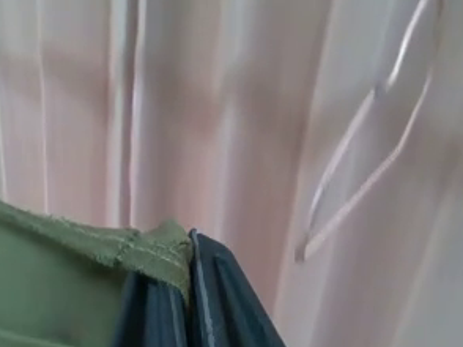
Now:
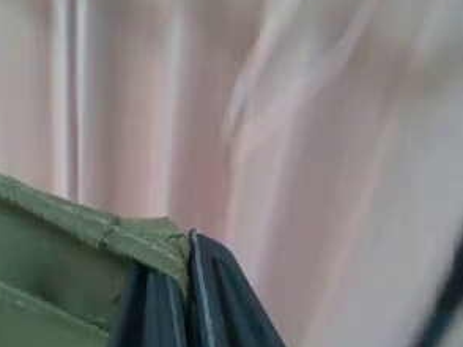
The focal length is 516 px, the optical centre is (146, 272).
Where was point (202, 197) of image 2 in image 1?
[251, 277]
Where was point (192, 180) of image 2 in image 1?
[242, 260]
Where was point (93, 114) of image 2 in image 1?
[145, 194]
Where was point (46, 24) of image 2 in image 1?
[104, 112]
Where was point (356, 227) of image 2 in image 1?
[412, 311]
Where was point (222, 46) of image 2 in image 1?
[274, 134]
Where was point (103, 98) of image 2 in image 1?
[155, 180]
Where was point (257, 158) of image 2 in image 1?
[308, 240]
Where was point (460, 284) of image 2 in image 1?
out of view
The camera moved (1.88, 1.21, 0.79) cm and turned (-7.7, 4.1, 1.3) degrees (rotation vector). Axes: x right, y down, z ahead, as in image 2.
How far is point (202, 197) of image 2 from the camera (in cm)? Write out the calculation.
In image 1: (251, 277)
Lens distortion: small
Corrected for the turn = (251, 277) rotated by (7.7, -4.1, -1.3) degrees = (213, 206)
Parallax in x = 213 - 202 = 11 px
Pixels from centre = 213 - 146 = 67 px
Depth = (focal length * move right - pixels from centre * move ahead) / parallax = (516 * 1.88 - 67 * 0.79) / 11 = (970.08 - 52.93) / 11 = 917.15 / 11 = 83.4 cm
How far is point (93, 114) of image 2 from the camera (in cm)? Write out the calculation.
In image 1: (145, 194)
Lens distortion: small
Corrected for the turn = (145, 194) rotated by (7.7, -4.1, -1.3) degrees = (105, 121)
Parallax in x = 105 - 93 = 12 px
Pixels from centre = 105 - 146 = -41 px
Depth = (focal length * move right - pixels from centre * move ahead) / parallax = (516 * 1.88 - (-41) * 0.79) / 12 = (970.08 - (-32.39)) / 12 = 1002.47 / 12 = 83.5 cm
